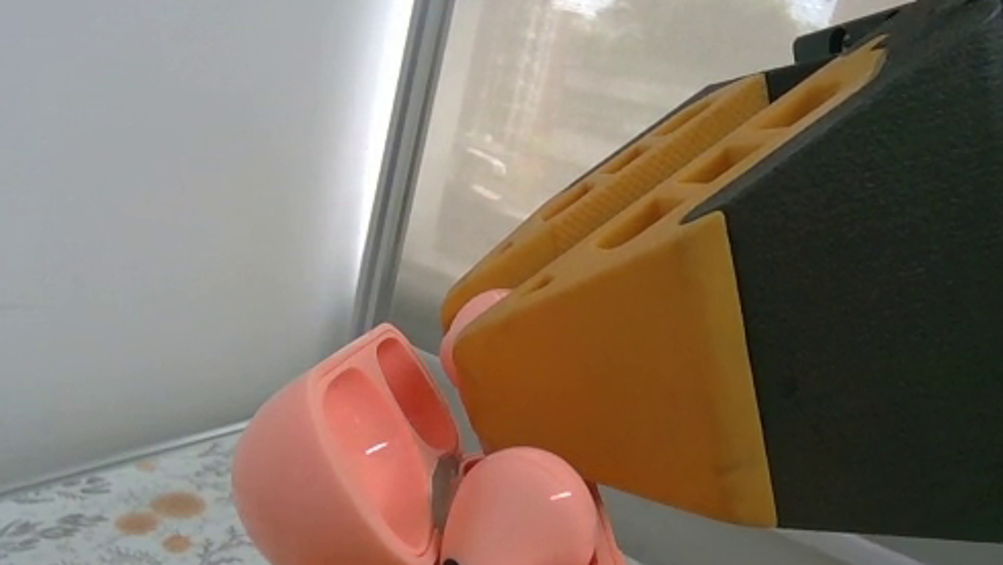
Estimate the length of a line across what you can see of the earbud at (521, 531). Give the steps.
Physical span ≈ 1.4 cm
Edges: (445, 531), (596, 531)
Apparent span = 596 - 445 = 151 px
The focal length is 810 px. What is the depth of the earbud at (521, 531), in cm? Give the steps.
Distance = focal length · physical span / apparent span = 810 · 1.4 / 151 = 7.5 cm
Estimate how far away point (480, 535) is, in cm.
7.4
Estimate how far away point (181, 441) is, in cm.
74.1
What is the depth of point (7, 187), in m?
0.57
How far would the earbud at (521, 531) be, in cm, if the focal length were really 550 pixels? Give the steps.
Distance = focal length · physical span / apparent span = 550 · 1.4 / 151 = 5.1 cm
